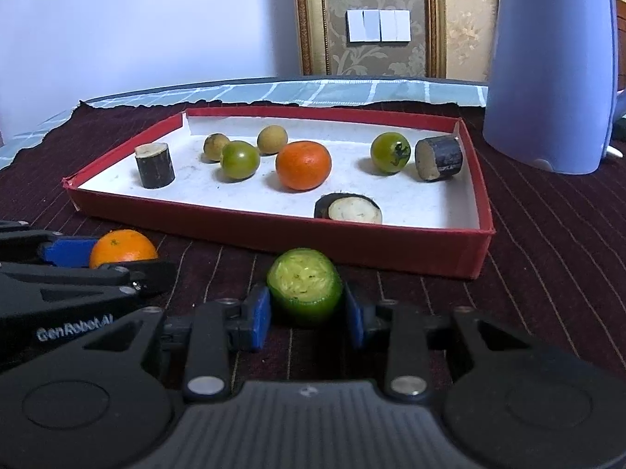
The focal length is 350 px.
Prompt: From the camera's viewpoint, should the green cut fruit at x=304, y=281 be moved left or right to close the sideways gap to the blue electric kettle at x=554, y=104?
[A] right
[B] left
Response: [A] right

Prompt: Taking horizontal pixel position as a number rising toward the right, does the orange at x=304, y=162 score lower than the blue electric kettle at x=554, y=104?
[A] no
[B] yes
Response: [B] yes

